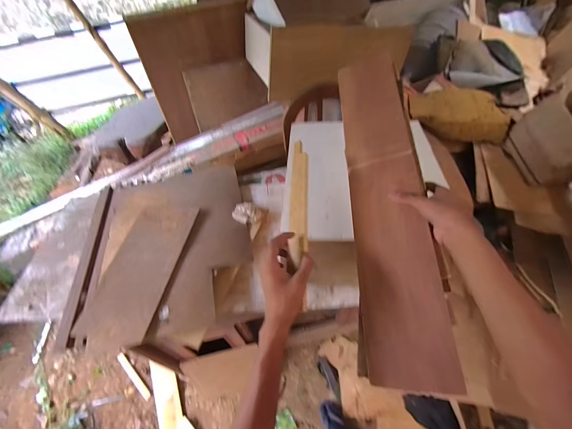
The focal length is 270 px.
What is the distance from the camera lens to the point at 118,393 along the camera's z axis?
149.3 cm

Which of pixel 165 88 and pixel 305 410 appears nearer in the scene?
pixel 305 410

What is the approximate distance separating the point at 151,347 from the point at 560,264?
1528mm

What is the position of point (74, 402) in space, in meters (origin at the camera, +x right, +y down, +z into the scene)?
(-1.165, 1.035, 1.451)

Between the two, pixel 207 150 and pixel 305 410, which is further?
pixel 207 150

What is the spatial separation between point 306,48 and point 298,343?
1426 millimetres

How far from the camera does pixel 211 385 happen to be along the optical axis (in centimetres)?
129.7

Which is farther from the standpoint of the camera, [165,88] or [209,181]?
[165,88]

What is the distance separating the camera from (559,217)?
1.046m

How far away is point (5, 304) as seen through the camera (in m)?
0.796

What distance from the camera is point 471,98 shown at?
116.6 cm

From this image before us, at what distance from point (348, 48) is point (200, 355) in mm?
1436

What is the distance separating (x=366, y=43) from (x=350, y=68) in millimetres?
547

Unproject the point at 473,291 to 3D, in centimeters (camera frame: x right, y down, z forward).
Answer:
(27.4, 11.3, 40.6)

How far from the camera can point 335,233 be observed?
0.602 m

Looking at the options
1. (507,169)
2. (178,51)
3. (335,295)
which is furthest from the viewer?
(178,51)

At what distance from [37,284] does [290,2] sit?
1479 millimetres

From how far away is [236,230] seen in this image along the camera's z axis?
853 millimetres

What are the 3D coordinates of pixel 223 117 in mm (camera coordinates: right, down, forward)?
(-415, -640, 1811)

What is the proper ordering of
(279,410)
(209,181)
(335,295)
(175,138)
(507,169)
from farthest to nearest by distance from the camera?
(175,138), (279,410), (507,169), (209,181), (335,295)

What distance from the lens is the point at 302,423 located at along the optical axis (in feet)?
4.213

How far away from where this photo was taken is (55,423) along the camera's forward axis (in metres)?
1.432

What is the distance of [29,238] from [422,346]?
2037 mm
